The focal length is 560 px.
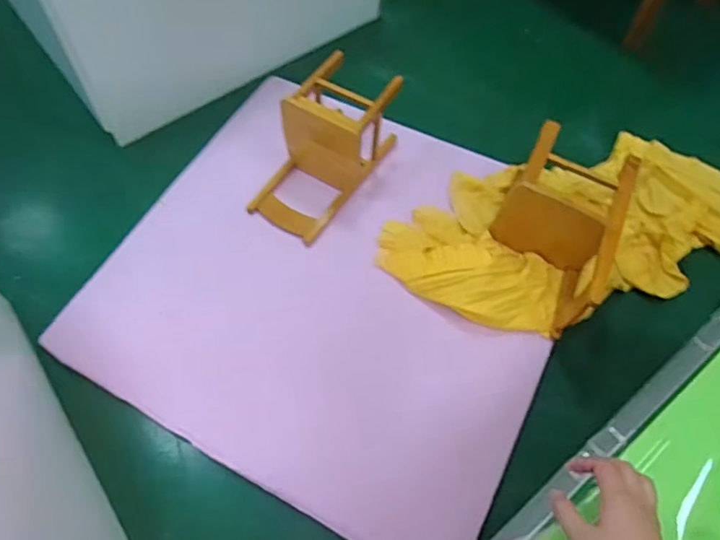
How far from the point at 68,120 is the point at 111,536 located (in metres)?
1.61

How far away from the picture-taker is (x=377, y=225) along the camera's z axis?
1704 mm

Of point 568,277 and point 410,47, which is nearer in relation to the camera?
point 568,277

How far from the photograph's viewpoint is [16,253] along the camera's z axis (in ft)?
7.18

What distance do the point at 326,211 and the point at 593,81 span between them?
114.4cm

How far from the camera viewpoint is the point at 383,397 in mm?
1323

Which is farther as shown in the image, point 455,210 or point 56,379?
point 455,210

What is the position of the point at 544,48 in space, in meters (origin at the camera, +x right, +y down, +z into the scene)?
(0.709, -0.853, 2.222)

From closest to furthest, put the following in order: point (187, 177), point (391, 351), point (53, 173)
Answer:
point (391, 351), point (187, 177), point (53, 173)

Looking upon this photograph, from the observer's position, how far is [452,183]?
185.8cm

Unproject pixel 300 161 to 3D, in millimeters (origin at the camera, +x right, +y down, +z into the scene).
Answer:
(-195, -353, 1819)

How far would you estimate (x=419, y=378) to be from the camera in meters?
1.30

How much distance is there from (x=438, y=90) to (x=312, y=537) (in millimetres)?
1750

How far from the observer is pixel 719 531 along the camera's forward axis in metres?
0.64

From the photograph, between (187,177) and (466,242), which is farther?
(187,177)

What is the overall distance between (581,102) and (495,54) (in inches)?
16.40

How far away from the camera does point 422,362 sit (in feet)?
4.30

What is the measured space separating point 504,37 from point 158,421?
1943 mm

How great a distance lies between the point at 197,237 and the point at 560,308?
110.3 cm

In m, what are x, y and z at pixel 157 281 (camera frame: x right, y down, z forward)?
(-0.601, 0.033, 1.638)

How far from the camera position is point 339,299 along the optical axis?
1500 mm

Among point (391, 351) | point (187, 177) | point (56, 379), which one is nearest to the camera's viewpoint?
point (391, 351)

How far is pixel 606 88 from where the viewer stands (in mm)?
2138
